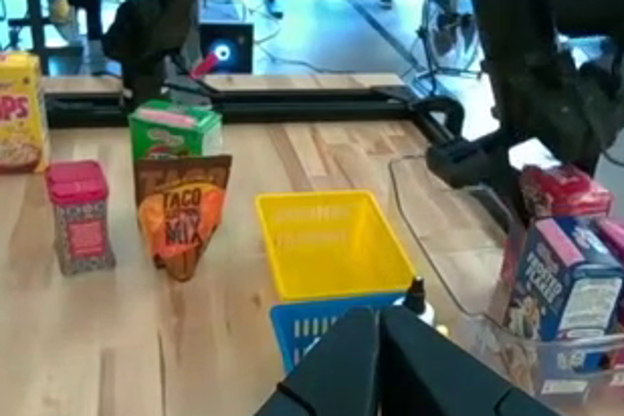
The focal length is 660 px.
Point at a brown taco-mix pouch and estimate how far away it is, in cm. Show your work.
Pixel: (180, 184)
Edge pixels: (141, 221), (221, 216)
Size in pixels = √((221 − 141)² + (221 − 216)²) = 80 px
Real size ≈ 6.8 cm
Depth = focal length × real size / size in pixels = 660 × 6.8 / 80 = 56.1 cm
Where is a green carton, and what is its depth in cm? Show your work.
Pixel: (176, 130)
Edge pixels: (130, 131), (220, 126)
Size in pixels = √((220 − 130)² + (131 − 126)²) = 90 px
Real size ≈ 8.1 cm
Depth = focal length × real size / size in pixels = 660 × 8.1 / 90 = 59.4 cm
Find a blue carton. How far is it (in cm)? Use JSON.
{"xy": [570, 275], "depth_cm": 42.1}
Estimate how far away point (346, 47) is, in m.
3.472
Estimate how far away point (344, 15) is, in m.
3.978
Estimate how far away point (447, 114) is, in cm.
90.7
